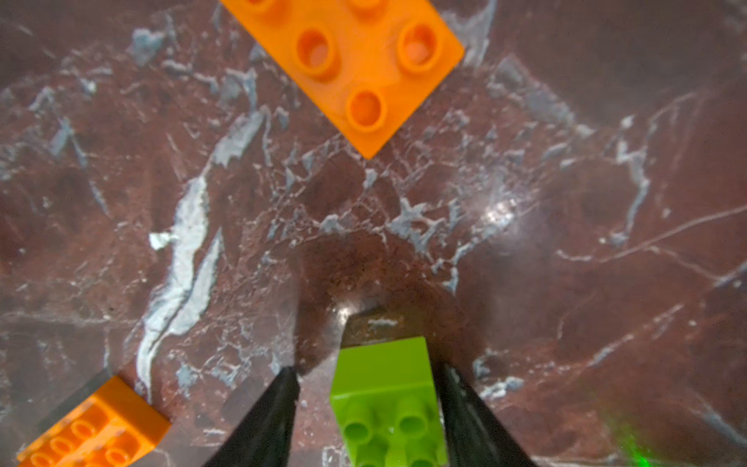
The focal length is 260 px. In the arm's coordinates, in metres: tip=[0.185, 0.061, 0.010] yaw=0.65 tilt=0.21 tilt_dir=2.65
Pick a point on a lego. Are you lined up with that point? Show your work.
Lego: at (367, 54)
Spot straight below the gripper: (369, 379)
Gap right in the picture ≈ -0.001 m
Gap up in the picture ≈ 0.093 m
Picture right, in the arm's axes = (cos(yaw), sin(yaw)) = (cos(0.65), sin(0.65)) = (0.796, 0.605)
Picture up, in the arm's axes = (-sin(yaw), cos(yaw)) = (-0.605, 0.796)
Move = gap right · picture right + gap up · picture up = -0.001 · (0.796, 0.605) + 0.093 · (-0.605, 0.796) = (-0.057, 0.073) m
Target = tip + move = (0.185, 0.061) + (-0.057, 0.073) = (0.128, 0.134) m
Length of the move = √((-0.057)² + 0.073²) = 0.093 m
Lined up (within 0.02 m)? 0.093 ≥ 0.02, so no
